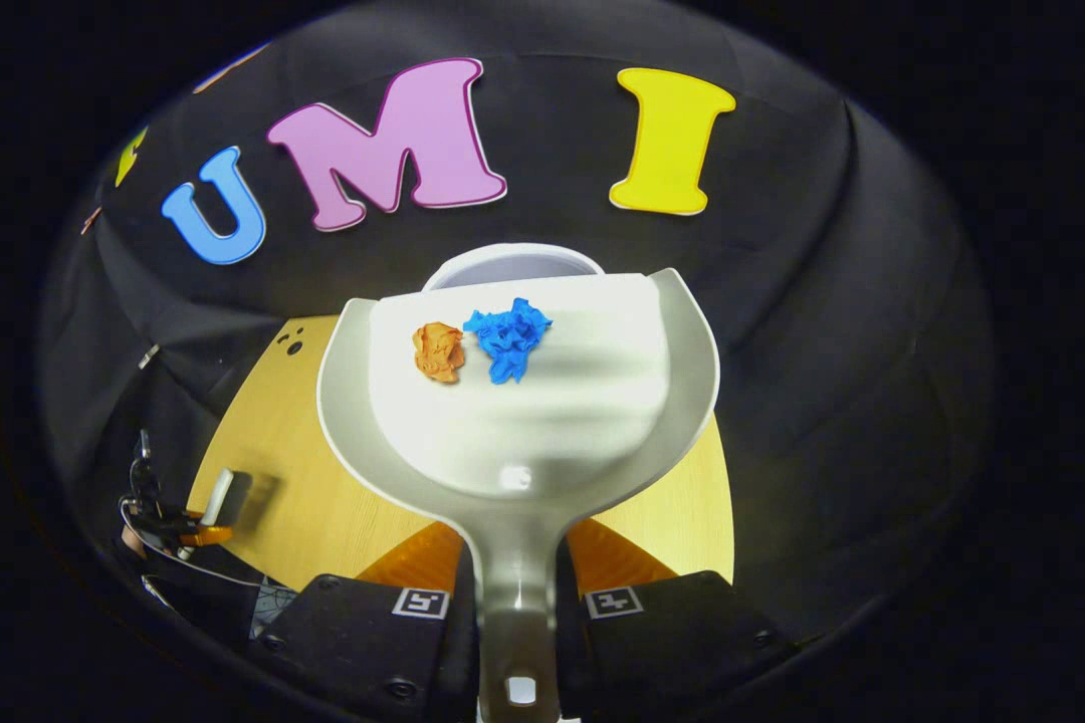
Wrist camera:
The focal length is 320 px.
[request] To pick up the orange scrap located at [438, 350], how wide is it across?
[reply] For the orange scrap located at [438, 350], the width is 1.1 in.
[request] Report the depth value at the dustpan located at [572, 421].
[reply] In this image, the depth of the dustpan located at [572, 421] is roughly 6.1 in.
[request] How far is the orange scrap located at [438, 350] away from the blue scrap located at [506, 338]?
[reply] Measured in 3D, the distance from the orange scrap located at [438, 350] to the blue scrap located at [506, 338] is 1.4 in.
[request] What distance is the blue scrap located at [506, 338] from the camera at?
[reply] From the viewpoint of this photo, the blue scrap located at [506, 338] is 6.6 in away.
